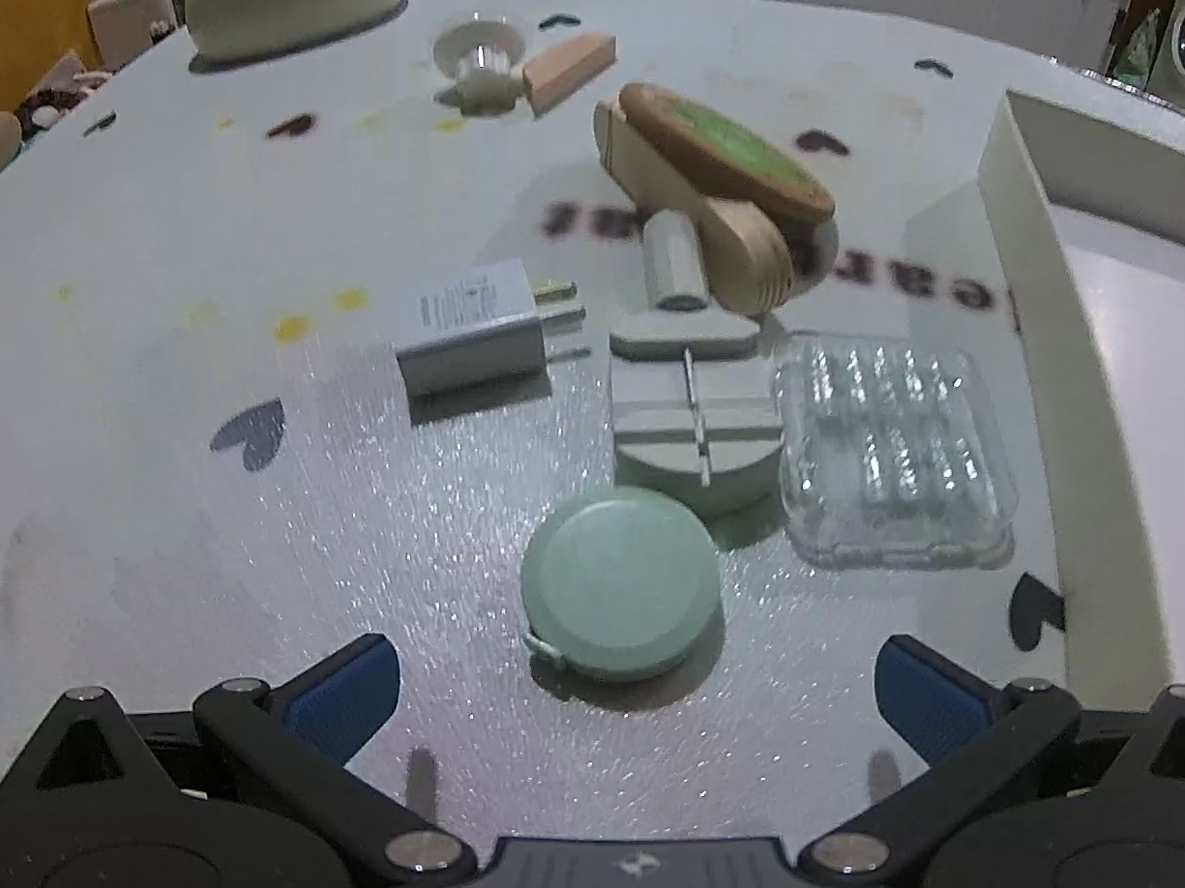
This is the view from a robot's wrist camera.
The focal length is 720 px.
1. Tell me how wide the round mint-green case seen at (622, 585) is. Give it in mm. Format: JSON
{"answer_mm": 49}
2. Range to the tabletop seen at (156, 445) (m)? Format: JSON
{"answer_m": 0.218}
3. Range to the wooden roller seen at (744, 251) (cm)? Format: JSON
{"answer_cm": 22.8}
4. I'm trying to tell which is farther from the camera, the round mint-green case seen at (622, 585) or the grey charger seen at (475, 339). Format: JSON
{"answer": "grey charger"}
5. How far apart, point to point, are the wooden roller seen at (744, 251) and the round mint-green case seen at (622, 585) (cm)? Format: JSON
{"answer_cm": 11.9}
